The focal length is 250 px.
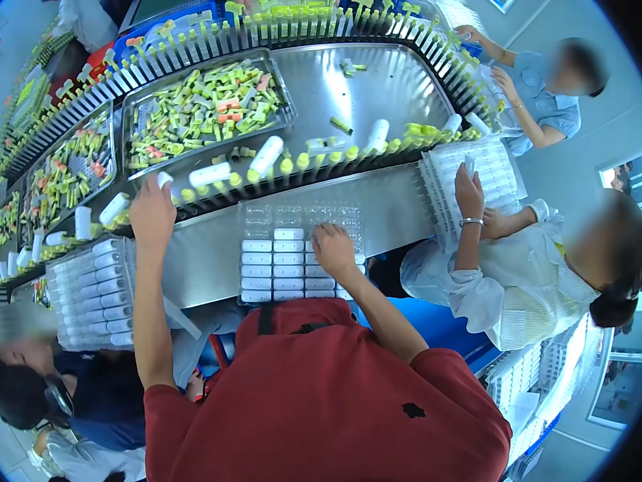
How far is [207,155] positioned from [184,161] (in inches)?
3.01

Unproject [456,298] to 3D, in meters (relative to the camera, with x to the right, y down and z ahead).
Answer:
(0.328, 0.136, 0.518)

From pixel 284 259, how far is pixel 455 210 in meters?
0.484

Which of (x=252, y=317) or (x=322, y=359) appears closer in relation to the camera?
(x=322, y=359)

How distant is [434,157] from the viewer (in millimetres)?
611

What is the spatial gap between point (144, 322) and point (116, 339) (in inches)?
8.42

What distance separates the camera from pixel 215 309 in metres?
0.883

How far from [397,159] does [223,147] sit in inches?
20.30

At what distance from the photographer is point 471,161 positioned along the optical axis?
485mm

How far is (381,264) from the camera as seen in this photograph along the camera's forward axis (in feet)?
4.627

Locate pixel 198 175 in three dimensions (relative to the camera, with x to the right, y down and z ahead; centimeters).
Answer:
(-22.0, -12.0, 39.7)

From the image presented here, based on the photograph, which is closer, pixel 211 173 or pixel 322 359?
pixel 322 359

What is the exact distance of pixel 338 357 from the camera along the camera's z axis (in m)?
0.356

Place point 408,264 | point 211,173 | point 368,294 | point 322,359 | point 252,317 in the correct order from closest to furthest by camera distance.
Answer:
point 322,359, point 211,173, point 368,294, point 252,317, point 408,264

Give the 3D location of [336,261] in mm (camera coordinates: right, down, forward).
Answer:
(34, 44, 539)

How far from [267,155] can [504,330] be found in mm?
635

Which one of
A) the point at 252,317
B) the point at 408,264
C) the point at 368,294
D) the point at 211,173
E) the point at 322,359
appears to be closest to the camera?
the point at 322,359

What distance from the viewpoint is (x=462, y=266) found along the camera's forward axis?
0.530 m

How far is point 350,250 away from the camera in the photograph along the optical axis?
1.823ft

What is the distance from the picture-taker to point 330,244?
21.82 inches

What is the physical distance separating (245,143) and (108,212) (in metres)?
0.441

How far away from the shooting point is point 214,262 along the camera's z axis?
24.14 inches
